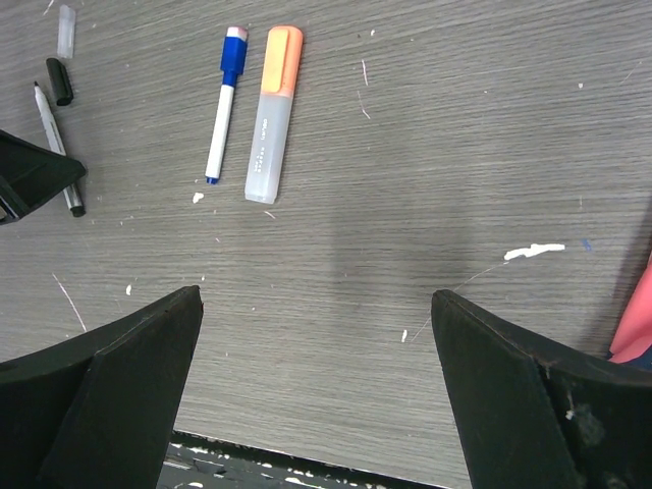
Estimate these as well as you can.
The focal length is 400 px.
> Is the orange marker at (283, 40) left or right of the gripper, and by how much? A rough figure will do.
0.02m left.
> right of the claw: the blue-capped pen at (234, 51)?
No.
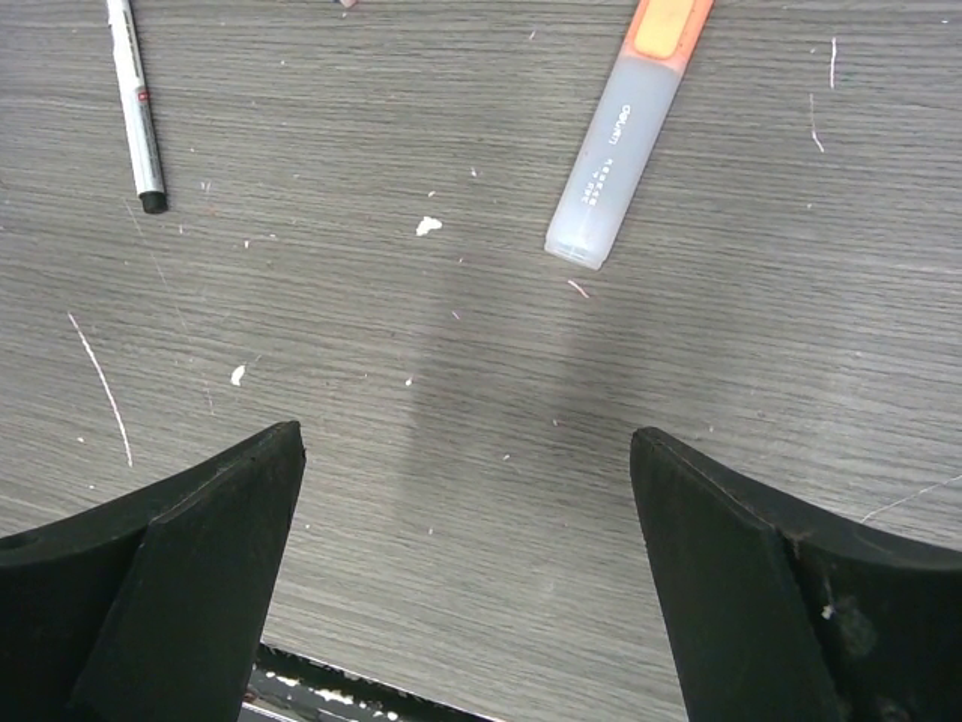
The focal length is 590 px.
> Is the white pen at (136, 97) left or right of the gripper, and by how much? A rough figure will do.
0.15m left.
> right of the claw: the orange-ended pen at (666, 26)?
Yes.
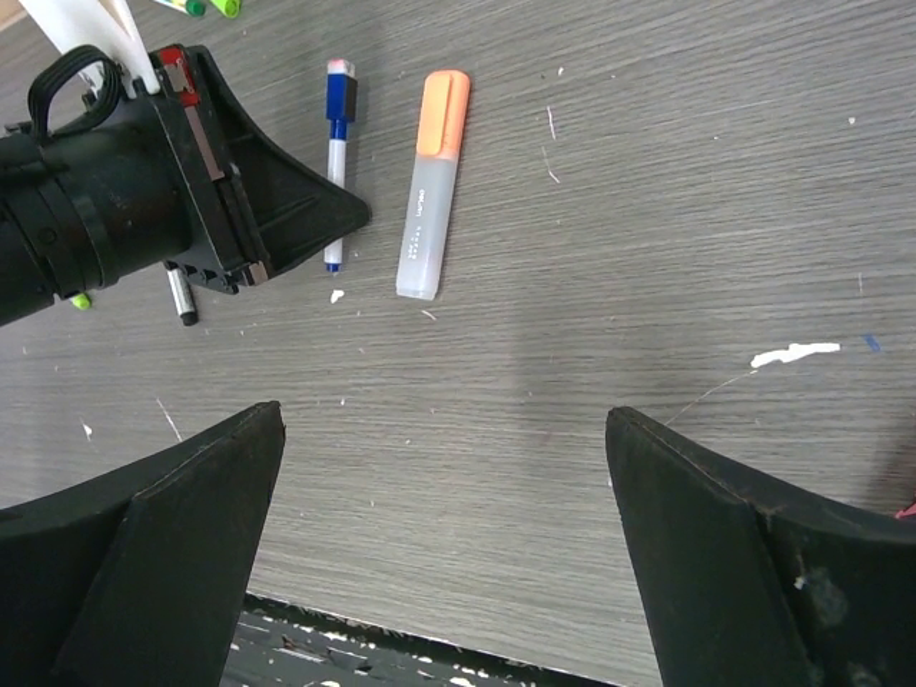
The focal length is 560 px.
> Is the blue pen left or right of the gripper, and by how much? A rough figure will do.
0.06m left.
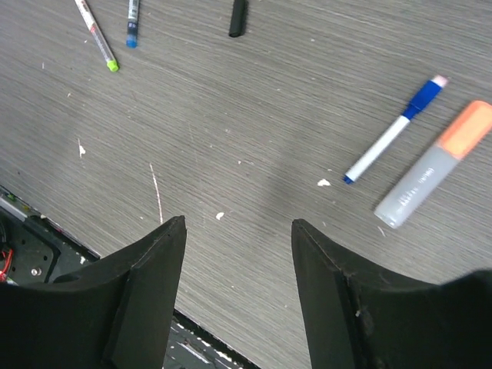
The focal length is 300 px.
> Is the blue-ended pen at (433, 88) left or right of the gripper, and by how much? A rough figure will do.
0.15m right.
